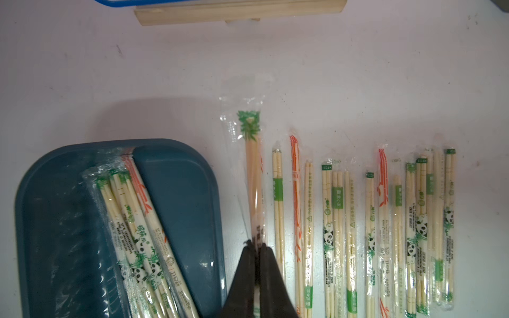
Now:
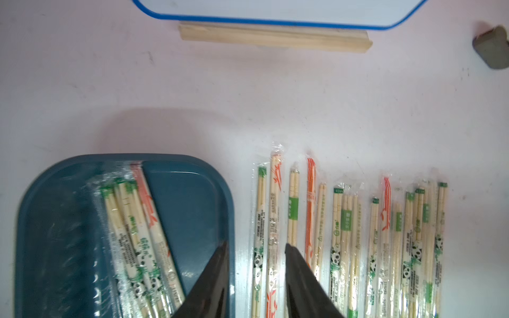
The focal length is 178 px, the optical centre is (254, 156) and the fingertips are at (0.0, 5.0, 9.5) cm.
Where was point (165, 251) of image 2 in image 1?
[162, 238]
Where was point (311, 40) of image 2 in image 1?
[276, 5]
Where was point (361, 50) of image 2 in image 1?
[336, 9]
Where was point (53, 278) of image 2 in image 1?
[58, 265]
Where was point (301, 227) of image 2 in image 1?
[288, 208]
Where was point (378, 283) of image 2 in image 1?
[379, 262]
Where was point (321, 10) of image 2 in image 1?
out of view
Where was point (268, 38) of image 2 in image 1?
[229, 10]
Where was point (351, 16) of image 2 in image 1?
out of view
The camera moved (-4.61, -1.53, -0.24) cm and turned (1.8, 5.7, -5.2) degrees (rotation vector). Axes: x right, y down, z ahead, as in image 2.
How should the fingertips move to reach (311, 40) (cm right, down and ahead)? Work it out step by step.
In image 1: (276, 5)
Lens distortion: small
Corrected for the turn = (276, 5) rotated by (-1.8, -5.7, 5.2) degrees = (271, 18)
Shift in x = 271 - 311 = -40 px
Pixels from centre = 271 - 254 = 17 px
Depth = (focal length · move right - pixels from centre · move ahead) / shift = (178 · (-4.61) - 17 · (-0.24)) / (-40) = (-820.58 - (-4.08)) / (-40) = -816.5 / (-40) = 20.4 cm
Right of the camera ≈ 6.5 cm
Down from the camera ≈ -12.5 cm
Offset = (right, down, depth) - fingertips = (6.5, -12.5, 20.4) - (0.0, 5.0, 9.5) = (6.5, -17.5, 10.9) cm
If I closed now, would that point be between the fingertips? no
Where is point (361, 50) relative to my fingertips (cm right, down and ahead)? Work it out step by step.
In image 1: (336, 9)
Lens distortion: small
Corrected for the turn = (336, 9) rotated by (-1.8, -5.7, 5.2) degrees = (325, 31)
Shift in x = 325 - 361 = -36 px
Pixels from centre = 325 - 254 = 71 px
Depth = (focal length · move right - pixels from centre · move ahead) / shift = (178 · (-4.61) - 71 · (-0.24)) / (-36) = (-820.58 - (-17.04)) / (-36) = -803.54 / (-36) = 22.3 cm
Right of the camera ≈ 13.4 cm
Down from the camera ≈ -12.5 cm
Offset = (right, down, depth) - fingertips = (13.4, -12.5, 22.3) - (0.0, 5.0, 9.5) = (13.4, -17.5, 12.8) cm
If I closed now, would that point be between the fingertips? no
